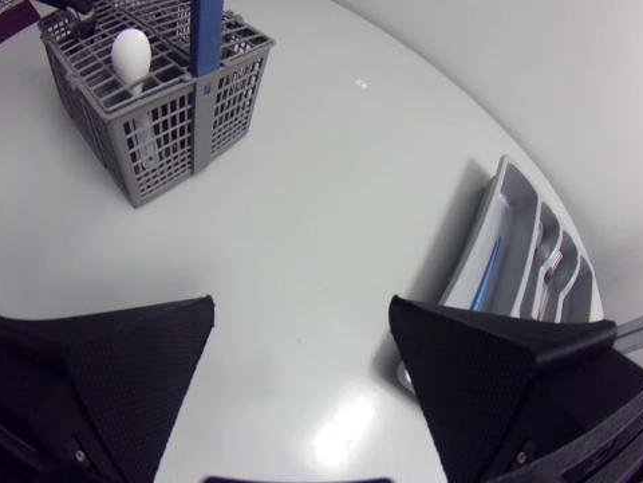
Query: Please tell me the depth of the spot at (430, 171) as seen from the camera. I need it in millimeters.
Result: 385 mm.
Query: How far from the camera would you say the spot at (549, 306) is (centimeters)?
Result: Approximately 35.9 cm.
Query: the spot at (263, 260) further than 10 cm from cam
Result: Yes.
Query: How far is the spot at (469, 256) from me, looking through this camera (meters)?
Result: Estimated at 0.278 m.
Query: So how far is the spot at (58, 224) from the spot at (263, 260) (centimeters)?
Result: The distance is about 19.7 cm.
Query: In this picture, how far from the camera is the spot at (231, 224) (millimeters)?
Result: Roughly 260 mm.
